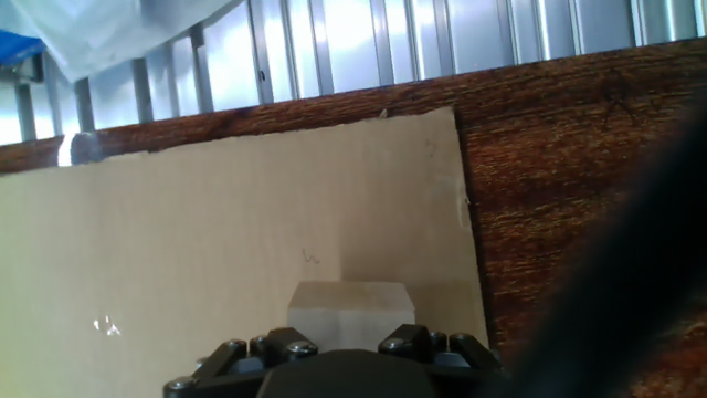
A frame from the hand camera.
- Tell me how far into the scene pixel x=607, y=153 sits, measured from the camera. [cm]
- 31.6 centimetres.
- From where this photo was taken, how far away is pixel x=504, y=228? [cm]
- 31.9 centimetres.
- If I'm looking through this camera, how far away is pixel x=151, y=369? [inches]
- 12.6 inches.
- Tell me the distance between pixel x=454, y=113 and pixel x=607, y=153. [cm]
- 9.9 centimetres.
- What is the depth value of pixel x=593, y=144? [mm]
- 317 millimetres.
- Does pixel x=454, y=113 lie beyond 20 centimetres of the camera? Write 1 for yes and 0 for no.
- 1
